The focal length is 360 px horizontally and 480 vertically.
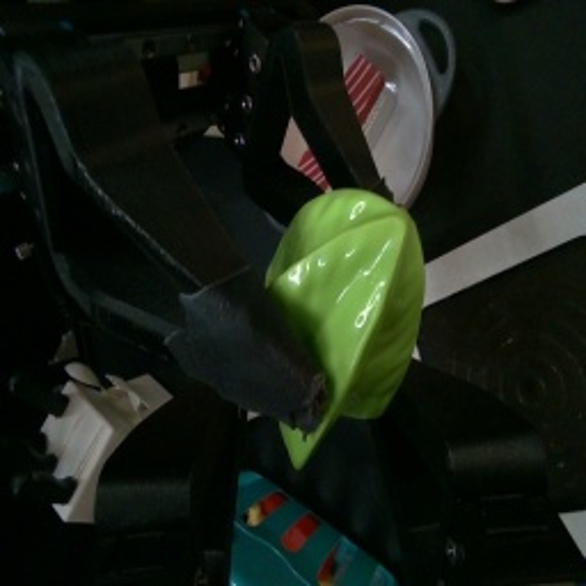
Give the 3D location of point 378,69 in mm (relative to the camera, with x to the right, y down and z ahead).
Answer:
(59, -117, 247)

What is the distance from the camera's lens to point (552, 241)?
22.7 centimetres

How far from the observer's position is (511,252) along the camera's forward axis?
237mm

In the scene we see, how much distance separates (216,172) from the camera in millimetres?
369

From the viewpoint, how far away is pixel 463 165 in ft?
0.855

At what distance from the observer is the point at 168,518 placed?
69 mm

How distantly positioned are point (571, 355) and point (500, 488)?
205 mm

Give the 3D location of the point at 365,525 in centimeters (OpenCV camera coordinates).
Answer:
(6.1, 14.9, 30.6)

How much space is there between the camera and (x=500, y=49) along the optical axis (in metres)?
0.245

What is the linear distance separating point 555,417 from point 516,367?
32mm

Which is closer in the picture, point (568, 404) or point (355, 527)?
point (568, 404)

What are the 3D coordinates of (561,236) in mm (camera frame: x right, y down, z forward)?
(170, -27, 225)

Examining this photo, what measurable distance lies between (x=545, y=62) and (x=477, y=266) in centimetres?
10.8

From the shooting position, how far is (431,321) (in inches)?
10.34

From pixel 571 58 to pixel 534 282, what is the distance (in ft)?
0.360

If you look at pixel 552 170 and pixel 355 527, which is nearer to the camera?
pixel 552 170

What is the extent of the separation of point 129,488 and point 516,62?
0.953ft

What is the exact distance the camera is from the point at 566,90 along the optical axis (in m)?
0.230

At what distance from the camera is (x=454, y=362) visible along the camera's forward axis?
0.846 feet

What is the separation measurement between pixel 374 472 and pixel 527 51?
0.260m

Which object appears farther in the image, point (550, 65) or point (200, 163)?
point (200, 163)
